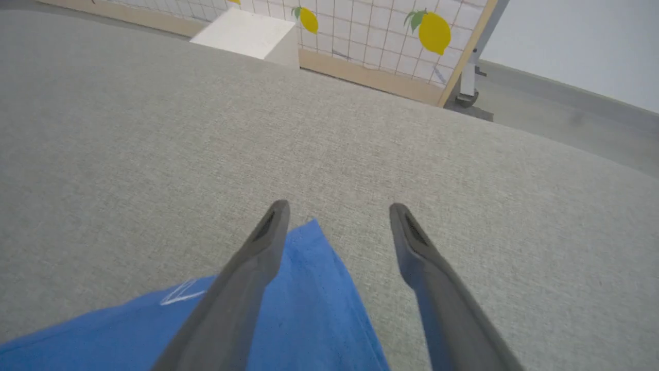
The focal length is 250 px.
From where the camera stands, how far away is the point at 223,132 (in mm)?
214

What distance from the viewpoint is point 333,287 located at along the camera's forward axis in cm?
15.1

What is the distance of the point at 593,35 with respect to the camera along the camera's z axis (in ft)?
2.051

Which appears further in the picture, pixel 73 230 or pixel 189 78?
pixel 189 78

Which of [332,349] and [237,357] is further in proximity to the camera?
[332,349]

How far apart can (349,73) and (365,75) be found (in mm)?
53

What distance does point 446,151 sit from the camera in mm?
223

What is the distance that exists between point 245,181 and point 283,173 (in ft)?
0.096

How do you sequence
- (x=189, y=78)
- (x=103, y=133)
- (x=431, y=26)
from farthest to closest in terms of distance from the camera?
(x=431, y=26) → (x=189, y=78) → (x=103, y=133)

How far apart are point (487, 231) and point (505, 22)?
2.567 ft

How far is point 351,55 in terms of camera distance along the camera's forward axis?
2.411ft

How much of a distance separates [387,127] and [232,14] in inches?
29.65

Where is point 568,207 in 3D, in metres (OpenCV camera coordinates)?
(0.191, 0.018, 0.200)

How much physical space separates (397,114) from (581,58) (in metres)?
0.812

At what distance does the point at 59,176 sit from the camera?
182mm

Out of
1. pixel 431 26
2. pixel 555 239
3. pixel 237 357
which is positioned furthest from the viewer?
pixel 431 26

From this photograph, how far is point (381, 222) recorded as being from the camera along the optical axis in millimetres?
180

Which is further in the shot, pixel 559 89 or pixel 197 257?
pixel 559 89

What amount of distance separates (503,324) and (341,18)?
733 mm

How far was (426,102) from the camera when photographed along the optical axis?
762 millimetres

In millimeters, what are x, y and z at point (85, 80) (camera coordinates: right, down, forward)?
(-247, -104, 243)

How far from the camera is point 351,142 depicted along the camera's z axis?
0.219 metres

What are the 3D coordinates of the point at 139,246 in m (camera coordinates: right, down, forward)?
(-0.123, 0.039, 0.160)
